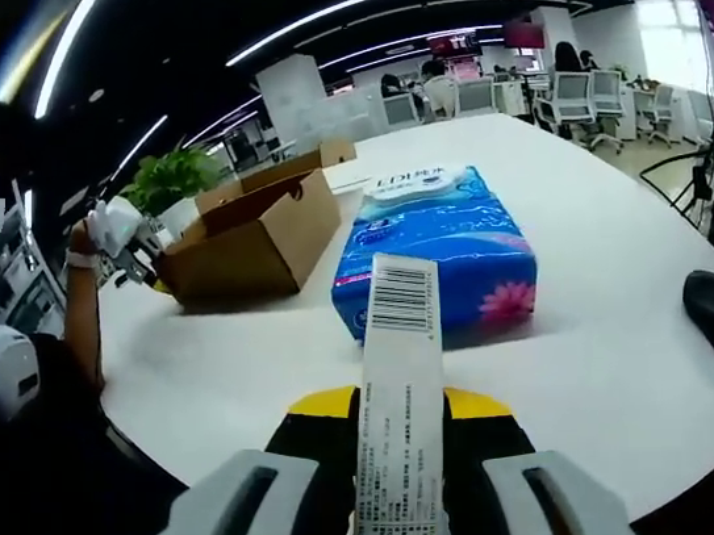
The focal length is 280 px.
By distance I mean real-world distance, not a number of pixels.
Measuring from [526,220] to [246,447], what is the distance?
0.34m

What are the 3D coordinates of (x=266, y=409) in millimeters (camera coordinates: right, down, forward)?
(-73, 110, 188)

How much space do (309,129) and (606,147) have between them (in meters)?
3.40

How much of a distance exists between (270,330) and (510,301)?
0.22 metres

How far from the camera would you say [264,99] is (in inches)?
191.03

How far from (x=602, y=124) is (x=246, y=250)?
12.767 feet

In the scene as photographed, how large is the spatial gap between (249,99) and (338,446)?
6.45 metres

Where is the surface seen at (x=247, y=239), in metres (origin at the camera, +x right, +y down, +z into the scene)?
(-0.114, -0.028, 0.273)

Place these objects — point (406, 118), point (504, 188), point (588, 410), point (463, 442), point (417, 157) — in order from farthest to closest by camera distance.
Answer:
point (406, 118) → point (417, 157) → point (504, 188) → point (588, 410) → point (463, 442)

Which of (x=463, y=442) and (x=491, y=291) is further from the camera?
(x=491, y=291)

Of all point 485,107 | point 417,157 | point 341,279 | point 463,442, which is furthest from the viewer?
point 485,107

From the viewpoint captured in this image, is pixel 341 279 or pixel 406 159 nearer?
pixel 341 279

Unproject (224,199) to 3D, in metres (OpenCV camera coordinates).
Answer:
(-0.298, -0.149, 0.552)

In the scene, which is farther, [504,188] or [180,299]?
[180,299]

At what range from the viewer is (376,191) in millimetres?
277

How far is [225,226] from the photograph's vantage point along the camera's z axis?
0.48 m

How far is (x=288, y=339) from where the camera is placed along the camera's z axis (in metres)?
0.24

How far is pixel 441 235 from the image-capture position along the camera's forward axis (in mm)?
182

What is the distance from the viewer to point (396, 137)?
2.913 ft

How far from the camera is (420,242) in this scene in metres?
0.18

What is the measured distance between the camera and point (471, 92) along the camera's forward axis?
1.99 m

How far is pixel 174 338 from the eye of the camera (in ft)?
1.07

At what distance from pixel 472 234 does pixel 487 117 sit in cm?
89.7
